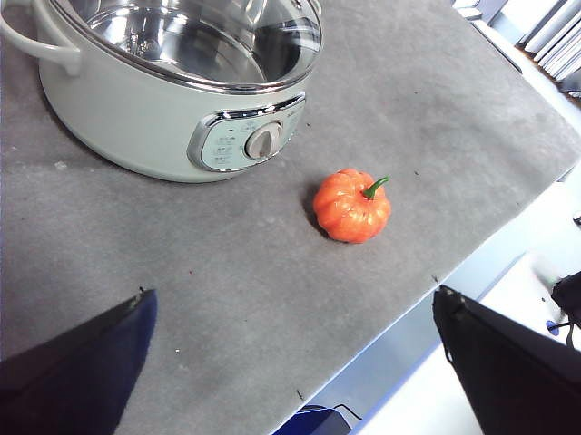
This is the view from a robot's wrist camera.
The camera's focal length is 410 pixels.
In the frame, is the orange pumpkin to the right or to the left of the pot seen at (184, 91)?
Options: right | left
right
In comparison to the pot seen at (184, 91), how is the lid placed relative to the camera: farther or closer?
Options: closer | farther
farther
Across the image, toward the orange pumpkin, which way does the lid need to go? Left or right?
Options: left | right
right
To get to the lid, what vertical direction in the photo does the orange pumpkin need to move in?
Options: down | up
up
